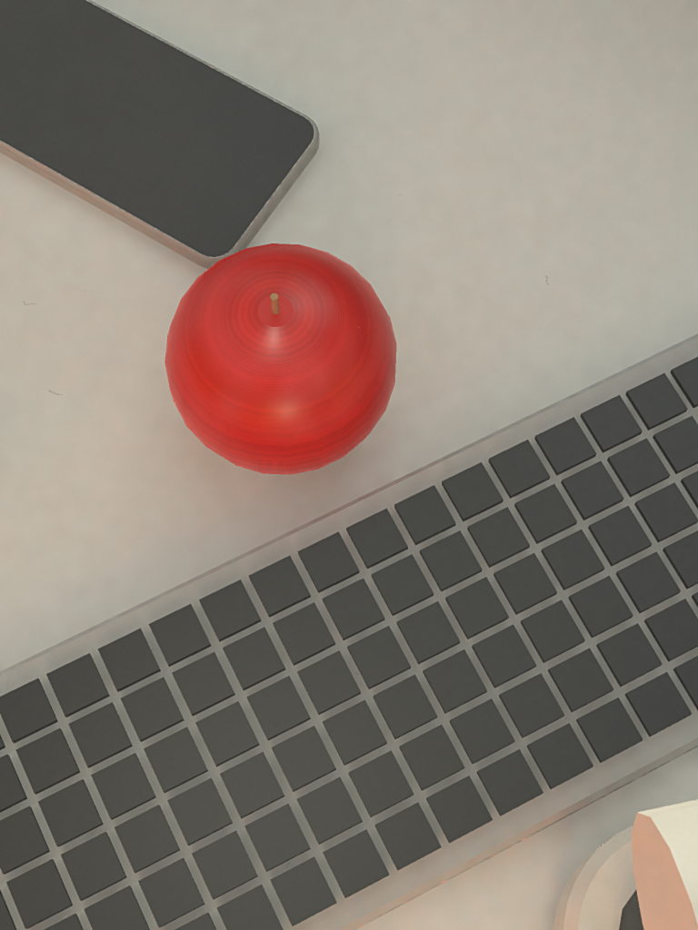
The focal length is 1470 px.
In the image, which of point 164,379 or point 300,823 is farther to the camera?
point 164,379

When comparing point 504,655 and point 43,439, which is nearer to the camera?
point 504,655

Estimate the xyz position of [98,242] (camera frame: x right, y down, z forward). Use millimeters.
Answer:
(-98, -87, 575)

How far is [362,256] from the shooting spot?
0.572 meters

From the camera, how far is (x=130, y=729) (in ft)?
1.619

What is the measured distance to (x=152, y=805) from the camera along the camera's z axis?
48.4cm

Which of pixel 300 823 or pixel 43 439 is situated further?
pixel 43 439

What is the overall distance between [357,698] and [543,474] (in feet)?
0.339

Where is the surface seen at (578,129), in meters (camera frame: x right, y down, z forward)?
(0.092, -0.135, 0.592)

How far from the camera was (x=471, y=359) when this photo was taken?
0.556 meters

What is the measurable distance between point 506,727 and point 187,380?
15.7cm

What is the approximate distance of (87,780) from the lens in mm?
488

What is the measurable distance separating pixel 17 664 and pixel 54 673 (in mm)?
15

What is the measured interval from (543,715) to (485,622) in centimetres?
3.7

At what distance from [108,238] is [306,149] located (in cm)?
8.6

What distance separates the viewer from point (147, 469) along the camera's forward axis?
21.32 inches

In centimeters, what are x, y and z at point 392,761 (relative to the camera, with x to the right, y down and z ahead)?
(1.4, 9.8, 48.6)

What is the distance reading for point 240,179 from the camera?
57.6 centimetres

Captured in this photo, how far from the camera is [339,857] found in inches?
18.70

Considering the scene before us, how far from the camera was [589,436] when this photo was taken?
1.738 ft

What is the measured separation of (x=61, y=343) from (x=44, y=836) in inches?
7.31
